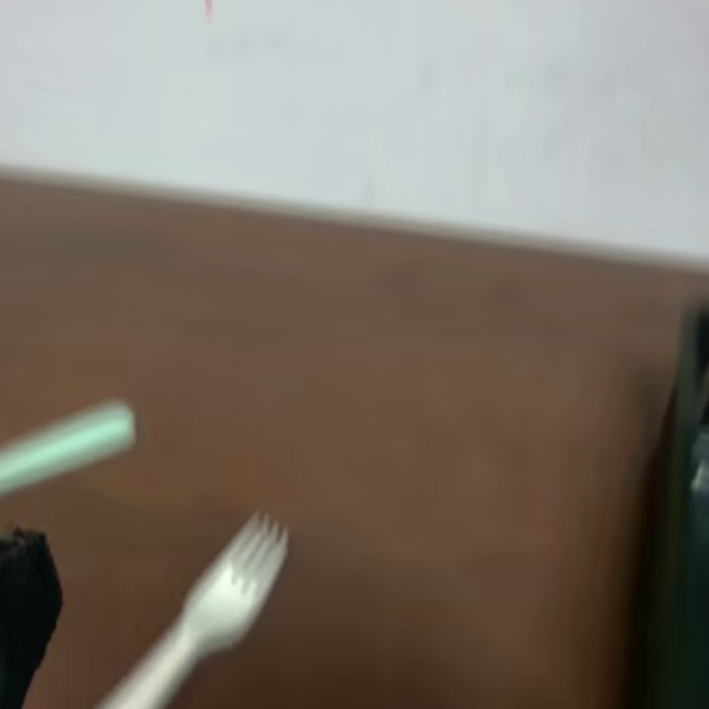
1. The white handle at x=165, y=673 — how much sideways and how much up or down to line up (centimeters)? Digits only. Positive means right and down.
[-8.2, 17.5]
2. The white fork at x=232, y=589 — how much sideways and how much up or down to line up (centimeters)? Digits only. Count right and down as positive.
[-6.2, 17.0]
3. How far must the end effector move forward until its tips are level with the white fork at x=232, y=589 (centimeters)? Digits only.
15.5
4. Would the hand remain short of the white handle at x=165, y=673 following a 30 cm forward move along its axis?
no
